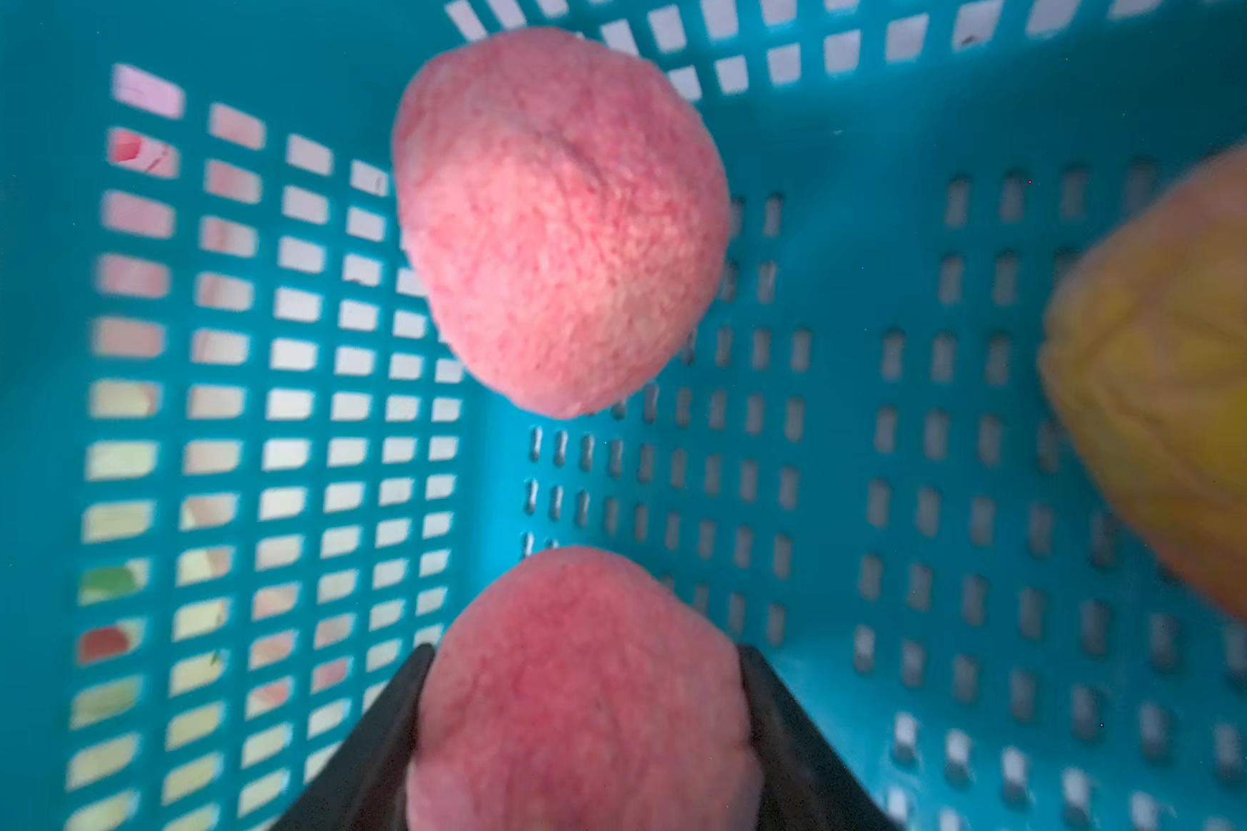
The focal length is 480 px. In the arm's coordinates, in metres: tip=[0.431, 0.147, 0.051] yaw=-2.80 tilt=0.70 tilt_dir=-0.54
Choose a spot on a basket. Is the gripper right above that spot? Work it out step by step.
Basket: pixel (932, 493)
Spot straight below the gripper: (585, 673)
Gap right in the picture: about 0.062 m
Gap up in the picture: about 0.033 m
Picture right, in the arm's axes = (cos(yaw), sin(yaw)) = (cos(-2.80), sin(-2.80)) = (-0.942, -0.335)
Picture up, in the arm's axes = (-sin(yaw), cos(yaw)) = (0.335, -0.942)
Move = gap right * picture right + gap up * picture up = 0.062 * (-0.942, -0.335) + 0.033 * (0.335, -0.942) = (-0.047, -0.052) m
Target = tip + move = (0.431, 0.147) + (-0.047, -0.052) = (0.384, 0.095) m
Length of the move = sqrt((-0.047)^2 + (-0.052)^2) = 0.070 m
Lined up (within 0.02 m)? 0.070 >= 0.02, so no
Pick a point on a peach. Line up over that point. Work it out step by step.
Peach: pixel (582, 715)
Spot straight below the gripper: (585, 673)
Gap right in the picture: about 0.012 m
Gap up in the picture: about 0.007 m (measured parallel to the ground, though from here the point appears below the landing spot)
Picture right, in the arm's axes = (cos(yaw), sin(yaw)) = (cos(-2.80), sin(-2.80)) = (-0.942, -0.335)
Picture up, in the arm's axes = (-sin(yaw), cos(yaw)) = (0.335, -0.942)
Move = gap right * picture right + gap up * picture up = 0.012 * (-0.942, -0.335) + 0.007 * (0.335, -0.942) = (-0.009, -0.011) m
Target = tip + move = (0.431, 0.147) + (-0.009, -0.011) = (0.422, 0.136) m
Length of the move = sqrt((-0.009)^2 + (-0.011)^2) = 0.014 m
Lined up to begin with (within 0.02 m)? 0.014 < 0.02, so yes
